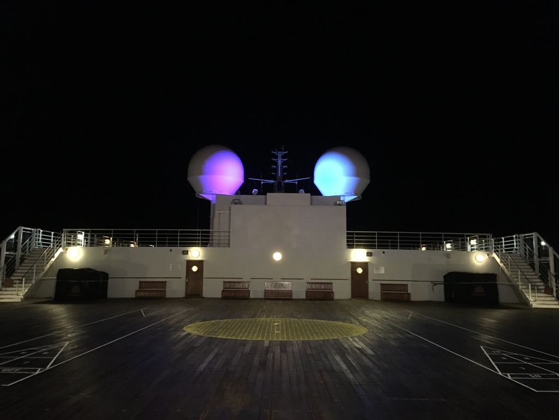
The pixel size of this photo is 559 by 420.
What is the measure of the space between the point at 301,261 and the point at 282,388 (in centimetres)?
1592

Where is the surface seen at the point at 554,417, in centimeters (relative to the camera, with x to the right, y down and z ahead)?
(310, 233, 467)

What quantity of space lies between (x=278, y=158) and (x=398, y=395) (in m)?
21.8

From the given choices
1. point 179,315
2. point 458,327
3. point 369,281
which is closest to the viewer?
point 458,327

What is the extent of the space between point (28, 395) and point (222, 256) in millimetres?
16381

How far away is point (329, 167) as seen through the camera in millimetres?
25062

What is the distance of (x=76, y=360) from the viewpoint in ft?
23.6

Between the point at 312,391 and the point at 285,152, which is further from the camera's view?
the point at 285,152

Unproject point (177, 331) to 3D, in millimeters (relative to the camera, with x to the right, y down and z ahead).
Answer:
(-2620, 3112, 10680)

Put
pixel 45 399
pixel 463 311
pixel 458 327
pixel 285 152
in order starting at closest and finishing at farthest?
pixel 45 399 → pixel 458 327 → pixel 463 311 → pixel 285 152

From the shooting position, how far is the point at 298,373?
21.4 ft

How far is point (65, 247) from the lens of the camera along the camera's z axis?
21797 millimetres

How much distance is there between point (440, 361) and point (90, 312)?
11851 mm

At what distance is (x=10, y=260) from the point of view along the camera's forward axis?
66.2ft

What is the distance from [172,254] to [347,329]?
41.7ft

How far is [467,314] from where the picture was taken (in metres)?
15.2

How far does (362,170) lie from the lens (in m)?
25.1

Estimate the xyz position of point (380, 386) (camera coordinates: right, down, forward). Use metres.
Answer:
(1.41, 2.48, 5.82)

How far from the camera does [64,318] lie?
41.8 ft

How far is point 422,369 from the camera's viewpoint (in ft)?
22.5

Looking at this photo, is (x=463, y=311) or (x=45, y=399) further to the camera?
(x=463, y=311)

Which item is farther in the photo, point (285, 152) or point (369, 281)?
point (285, 152)

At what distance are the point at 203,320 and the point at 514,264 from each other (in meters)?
16.4
